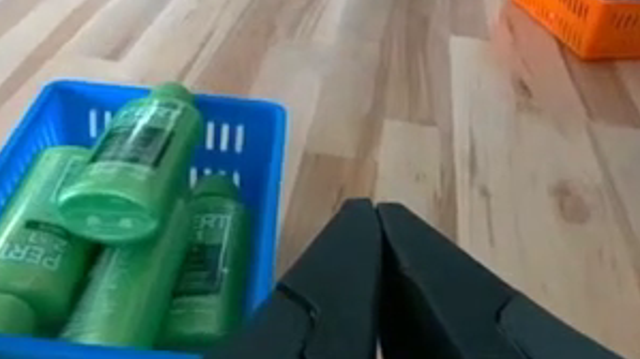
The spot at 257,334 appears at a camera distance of 2.6 inches.
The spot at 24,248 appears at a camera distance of 9.8 inches.
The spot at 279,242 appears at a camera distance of 13.4 inches.
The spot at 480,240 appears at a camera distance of 14.2 inches.
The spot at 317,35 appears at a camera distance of 20.8 inches.
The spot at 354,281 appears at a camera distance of 3.0 inches.
